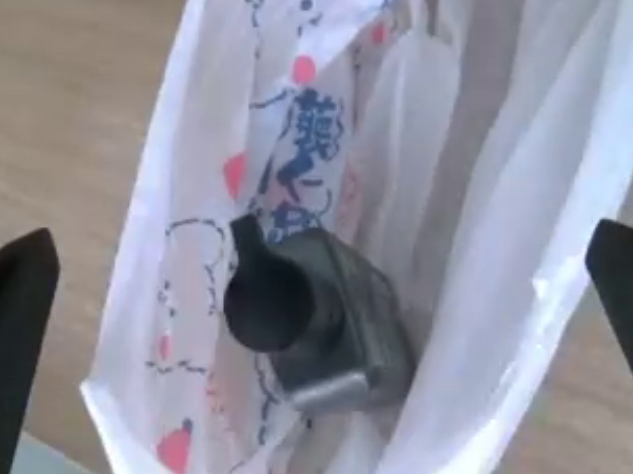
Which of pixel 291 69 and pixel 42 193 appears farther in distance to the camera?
pixel 42 193

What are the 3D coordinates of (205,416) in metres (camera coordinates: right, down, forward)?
(-0.051, 0.083, 0.305)

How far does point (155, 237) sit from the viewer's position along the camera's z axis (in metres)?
0.288

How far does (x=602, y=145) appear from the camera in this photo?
217 mm

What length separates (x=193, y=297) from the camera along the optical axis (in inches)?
11.97

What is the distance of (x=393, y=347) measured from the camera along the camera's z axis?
27.1cm

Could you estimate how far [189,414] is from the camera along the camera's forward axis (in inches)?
11.64

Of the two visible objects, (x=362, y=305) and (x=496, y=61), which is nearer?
(x=362, y=305)

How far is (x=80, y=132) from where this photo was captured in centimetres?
41.8

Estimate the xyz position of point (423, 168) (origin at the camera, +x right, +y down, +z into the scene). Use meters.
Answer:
(0.049, -0.032, 0.325)

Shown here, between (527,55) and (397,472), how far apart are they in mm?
186

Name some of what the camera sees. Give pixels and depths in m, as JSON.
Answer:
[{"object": "bag", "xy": [435, 159], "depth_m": 0.323}, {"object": "bottle", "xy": [310, 318], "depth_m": 0.210}]

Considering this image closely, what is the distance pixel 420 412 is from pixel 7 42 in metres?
0.379

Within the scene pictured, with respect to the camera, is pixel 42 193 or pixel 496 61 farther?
pixel 42 193

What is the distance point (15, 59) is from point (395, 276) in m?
0.305

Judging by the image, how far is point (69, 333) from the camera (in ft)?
1.251

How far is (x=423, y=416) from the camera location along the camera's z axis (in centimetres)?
24.5

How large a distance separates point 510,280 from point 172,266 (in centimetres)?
14.1
